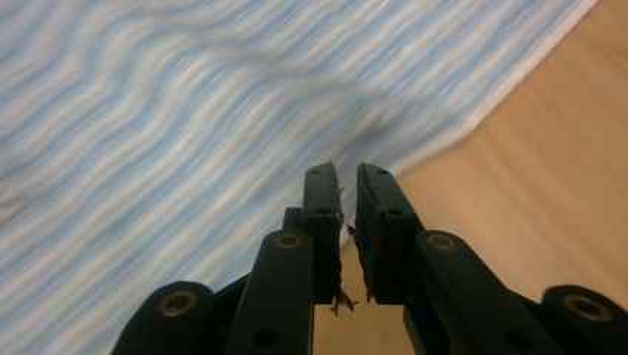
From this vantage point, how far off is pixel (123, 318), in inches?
Pixel (123, 318) sits 6.0in from the camera.
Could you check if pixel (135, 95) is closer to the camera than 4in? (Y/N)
N.
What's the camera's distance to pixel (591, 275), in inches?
As far as I can tell, pixel (591, 275) is 6.7in from the camera.
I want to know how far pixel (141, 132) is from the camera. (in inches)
Measured from the camera, pixel (141, 132) is 6.6in away.
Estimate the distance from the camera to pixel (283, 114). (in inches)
The distance between the camera and pixel (283, 114) comes out to 6.8in.
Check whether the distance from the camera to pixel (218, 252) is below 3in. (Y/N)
N.
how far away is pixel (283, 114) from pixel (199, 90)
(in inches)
The straight-line distance between pixel (199, 90) and pixel (283, 114) is 1.8in.
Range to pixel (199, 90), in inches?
Pixel (199, 90) has a depth from the camera of 6.7in.
